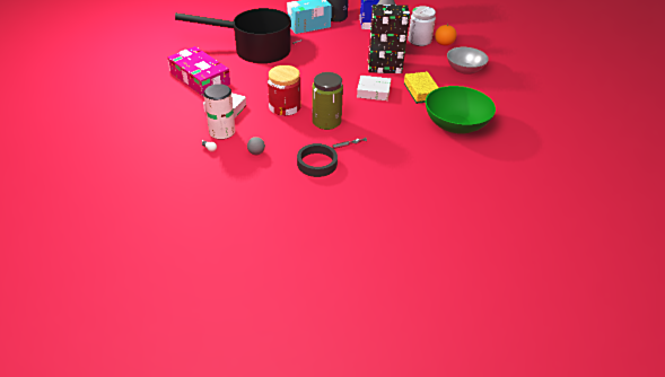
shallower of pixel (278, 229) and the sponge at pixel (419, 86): pixel (278, 229)
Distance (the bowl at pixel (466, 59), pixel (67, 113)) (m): 1.12
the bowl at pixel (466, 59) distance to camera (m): 1.67
